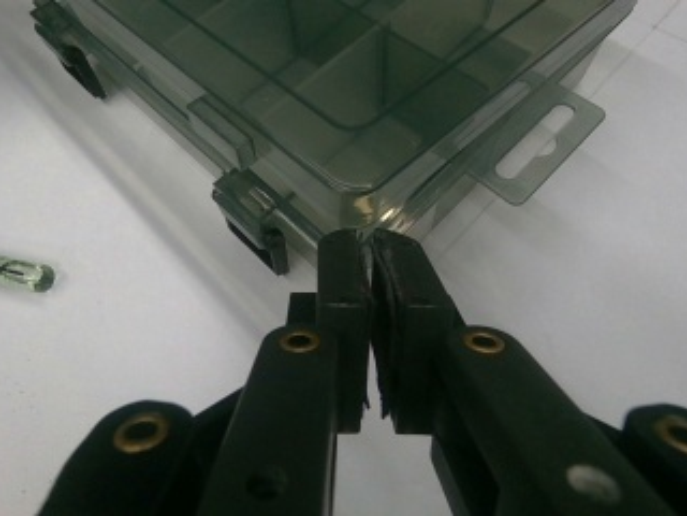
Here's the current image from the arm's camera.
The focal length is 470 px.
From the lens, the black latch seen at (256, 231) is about 13 centimetres away.
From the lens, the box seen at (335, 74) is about 14 centimetres away.
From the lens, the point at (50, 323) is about 16 centimetres away.
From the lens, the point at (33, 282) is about 16 centimetres away.
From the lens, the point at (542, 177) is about 13 centimetres away.
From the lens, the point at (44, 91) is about 20 centimetres away.
